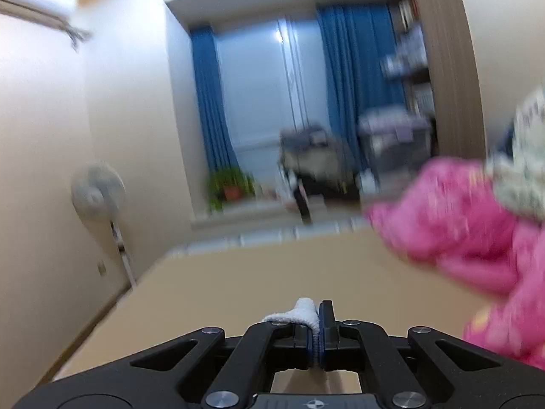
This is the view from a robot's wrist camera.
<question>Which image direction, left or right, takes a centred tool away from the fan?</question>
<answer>Right.</answer>
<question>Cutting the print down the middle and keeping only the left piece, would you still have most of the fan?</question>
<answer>Yes.</answer>
